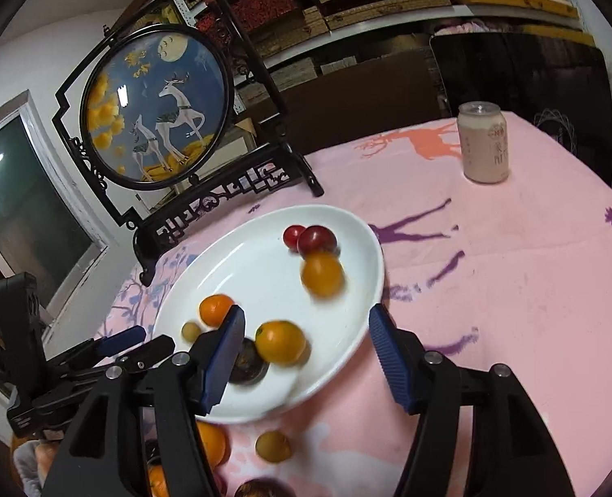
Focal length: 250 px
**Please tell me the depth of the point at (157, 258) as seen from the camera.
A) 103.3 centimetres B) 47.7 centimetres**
B)

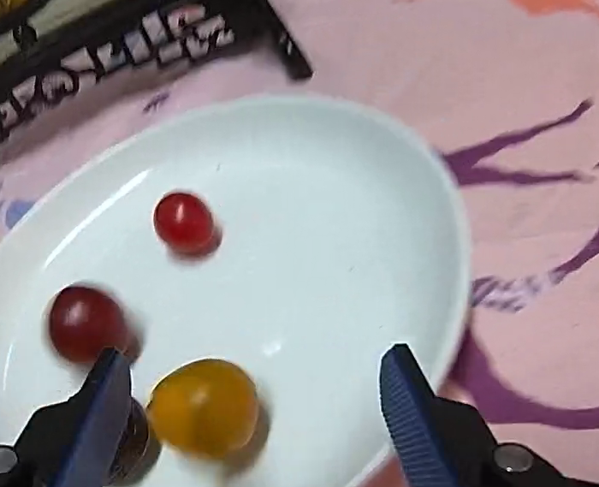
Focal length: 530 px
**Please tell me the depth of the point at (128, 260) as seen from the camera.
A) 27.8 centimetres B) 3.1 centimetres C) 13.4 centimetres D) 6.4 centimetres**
A)

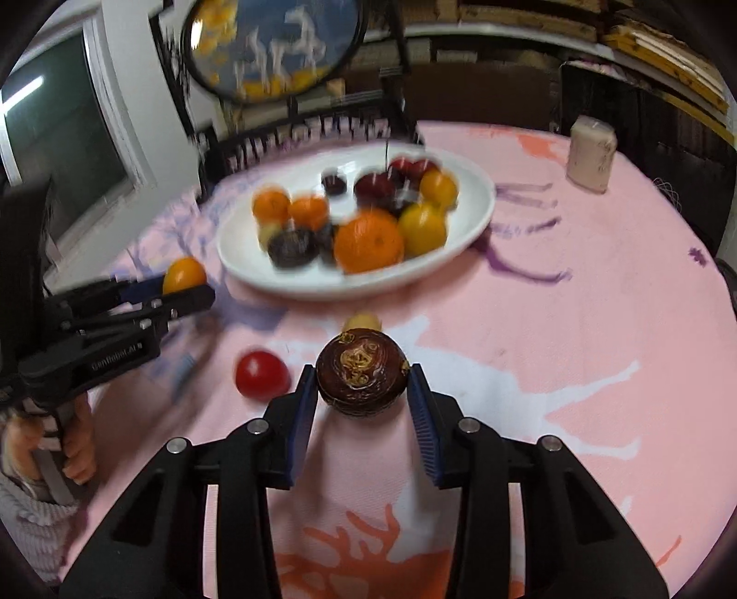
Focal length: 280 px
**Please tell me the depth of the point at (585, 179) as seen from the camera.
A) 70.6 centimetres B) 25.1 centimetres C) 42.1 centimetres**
B)

